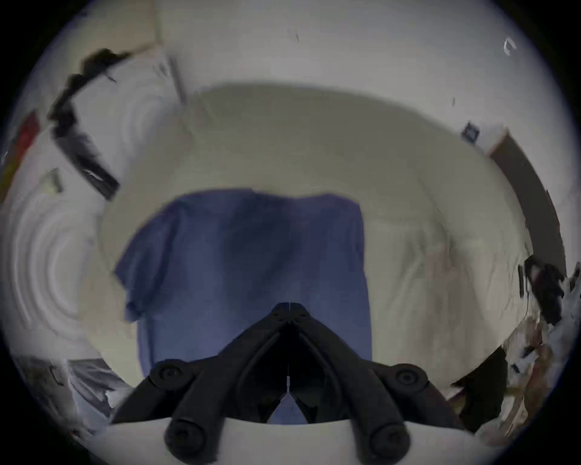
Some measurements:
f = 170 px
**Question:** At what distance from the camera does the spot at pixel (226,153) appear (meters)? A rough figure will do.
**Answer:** 0.32 meters

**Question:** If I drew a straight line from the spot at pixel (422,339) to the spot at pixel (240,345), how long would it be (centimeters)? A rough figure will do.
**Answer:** 31 centimeters

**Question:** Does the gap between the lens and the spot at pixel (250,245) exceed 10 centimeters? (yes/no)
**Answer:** yes

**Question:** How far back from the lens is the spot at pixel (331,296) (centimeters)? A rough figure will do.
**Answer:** 23 centimeters

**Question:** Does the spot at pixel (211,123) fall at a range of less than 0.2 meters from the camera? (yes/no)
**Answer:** no

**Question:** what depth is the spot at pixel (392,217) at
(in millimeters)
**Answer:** 281 millimeters

